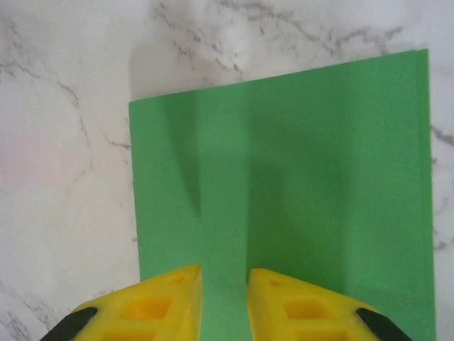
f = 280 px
Operator: How far ahead along the tool axis is the green paper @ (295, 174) from the TCP? Tell me briefly.
Robot: Close to 0.9 cm.
Operator: Compute the lateral displacement of the green paper from the center of the fingertips. Tell me briefly.
Robot: Maybe 2.0 cm right.
Operator: From the wrist camera's point of view, how high or low is the green paper relative to the gripper's aim? Tell me briefly.
Robot: A correction of 3.5 cm up.
